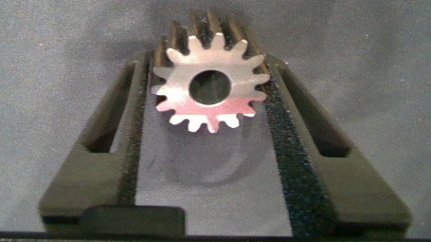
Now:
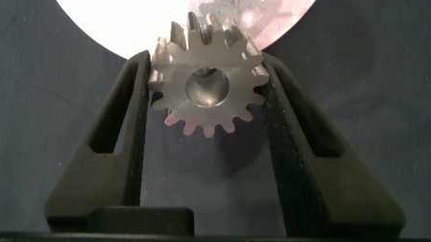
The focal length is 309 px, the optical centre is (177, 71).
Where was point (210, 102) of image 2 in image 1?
moved
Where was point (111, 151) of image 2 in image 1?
on the gripper
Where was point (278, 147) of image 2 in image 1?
on the gripper
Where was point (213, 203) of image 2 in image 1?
out of view
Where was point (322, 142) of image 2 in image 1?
on the gripper
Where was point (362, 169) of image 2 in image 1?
on the gripper
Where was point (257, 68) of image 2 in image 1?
on the gripper
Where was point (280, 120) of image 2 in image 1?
on the gripper
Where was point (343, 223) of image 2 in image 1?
on the gripper
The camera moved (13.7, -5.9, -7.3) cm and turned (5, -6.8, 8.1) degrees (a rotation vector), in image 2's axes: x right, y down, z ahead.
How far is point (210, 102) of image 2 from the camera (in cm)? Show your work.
In image 1: it moved, so can't triangulate
Depth ≈ 11.2 cm
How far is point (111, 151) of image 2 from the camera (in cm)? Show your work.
In image 1: it moves with the camera, so can't triangulate
Depth ≈ 8.8 cm
